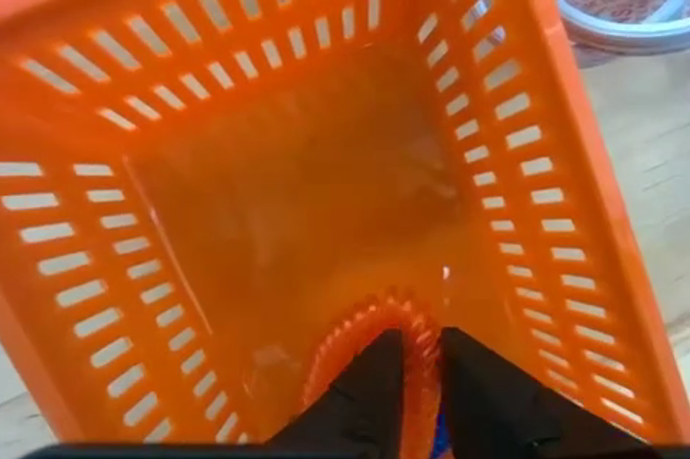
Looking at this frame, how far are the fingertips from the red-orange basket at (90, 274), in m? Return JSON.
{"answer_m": 0.076}
